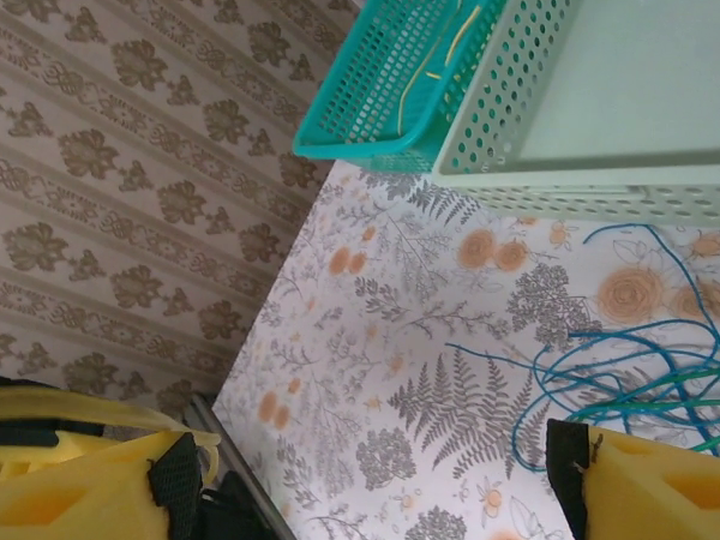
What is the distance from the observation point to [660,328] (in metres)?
0.283

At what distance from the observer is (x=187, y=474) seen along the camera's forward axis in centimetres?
8.9

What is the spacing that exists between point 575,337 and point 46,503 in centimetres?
32.0

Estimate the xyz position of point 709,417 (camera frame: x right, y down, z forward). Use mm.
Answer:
(190, 80, 246)

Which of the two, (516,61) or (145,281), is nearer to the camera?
(516,61)

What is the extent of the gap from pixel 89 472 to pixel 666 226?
345 millimetres

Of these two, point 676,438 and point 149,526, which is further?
point 676,438

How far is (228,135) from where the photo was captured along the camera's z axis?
725 millimetres

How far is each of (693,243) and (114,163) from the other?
67.2 centimetres

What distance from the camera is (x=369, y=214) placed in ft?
1.953

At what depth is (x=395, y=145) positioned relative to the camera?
1.328 feet

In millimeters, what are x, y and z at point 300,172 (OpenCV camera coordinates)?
(-100, -165, 796)

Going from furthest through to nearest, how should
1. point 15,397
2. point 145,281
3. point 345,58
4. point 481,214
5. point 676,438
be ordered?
point 145,281 > point 345,58 > point 481,214 > point 676,438 > point 15,397

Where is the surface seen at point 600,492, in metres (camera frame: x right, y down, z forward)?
(0.039, 0.036, 0.075)

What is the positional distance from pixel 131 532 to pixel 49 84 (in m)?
0.696

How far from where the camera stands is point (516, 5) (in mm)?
407

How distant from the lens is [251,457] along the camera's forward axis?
22.19 inches

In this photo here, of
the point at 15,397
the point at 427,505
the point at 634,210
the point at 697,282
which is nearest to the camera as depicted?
the point at 15,397

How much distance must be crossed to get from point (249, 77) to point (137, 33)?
15.9 cm

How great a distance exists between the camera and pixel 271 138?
29.99 inches

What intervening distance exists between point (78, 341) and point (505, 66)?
2.128 feet

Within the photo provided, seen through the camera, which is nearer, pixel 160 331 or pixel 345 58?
pixel 345 58

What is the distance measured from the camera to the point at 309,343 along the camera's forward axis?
0.574 m
